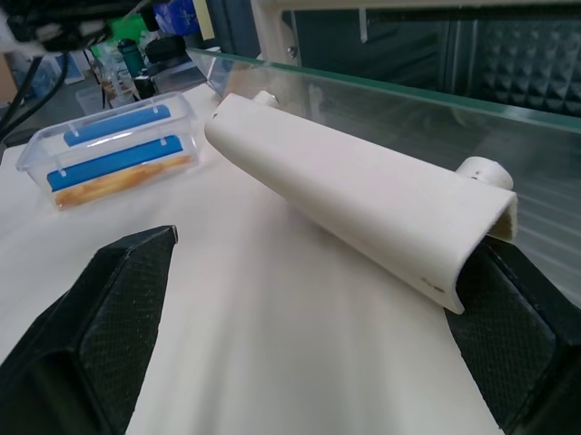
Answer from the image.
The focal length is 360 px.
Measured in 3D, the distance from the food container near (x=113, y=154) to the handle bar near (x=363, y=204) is three hundred forty-eight millimetres.
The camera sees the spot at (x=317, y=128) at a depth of one hundred thirty-eight millimetres.
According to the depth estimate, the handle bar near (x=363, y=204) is one hundred millimetres from the camera.
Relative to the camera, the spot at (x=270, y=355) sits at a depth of two hundred two millimetres.
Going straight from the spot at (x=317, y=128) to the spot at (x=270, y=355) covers one hundred thirty-one millimetres.
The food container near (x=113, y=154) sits three hundred seventy-six millimetres from the camera.
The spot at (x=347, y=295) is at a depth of two hundred twenty-six millimetres.
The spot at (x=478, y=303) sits seventy-three millimetres from the camera.
